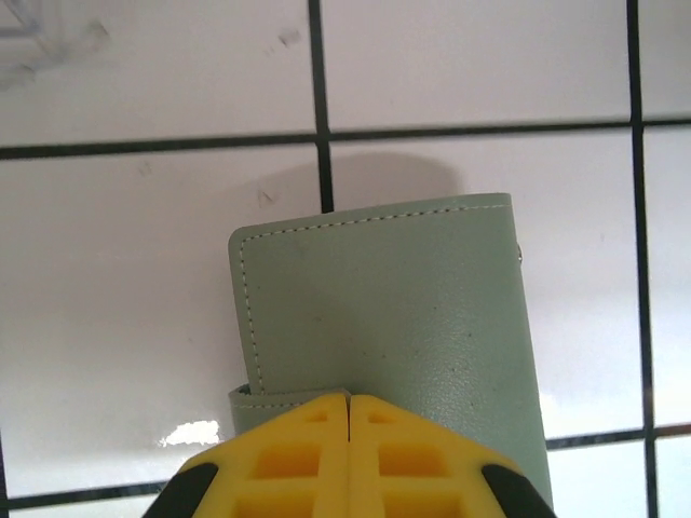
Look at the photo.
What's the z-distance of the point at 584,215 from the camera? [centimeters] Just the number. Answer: 13.3
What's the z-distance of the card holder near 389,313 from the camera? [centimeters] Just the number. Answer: 10.4
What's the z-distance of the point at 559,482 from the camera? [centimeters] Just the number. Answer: 13.5
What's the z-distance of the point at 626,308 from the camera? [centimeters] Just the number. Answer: 13.5
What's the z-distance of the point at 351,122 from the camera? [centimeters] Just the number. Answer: 12.6
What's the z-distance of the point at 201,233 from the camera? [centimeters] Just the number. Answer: 12.4
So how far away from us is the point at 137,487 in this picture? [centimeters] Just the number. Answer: 12.5
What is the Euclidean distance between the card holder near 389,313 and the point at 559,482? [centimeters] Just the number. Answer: 8.8
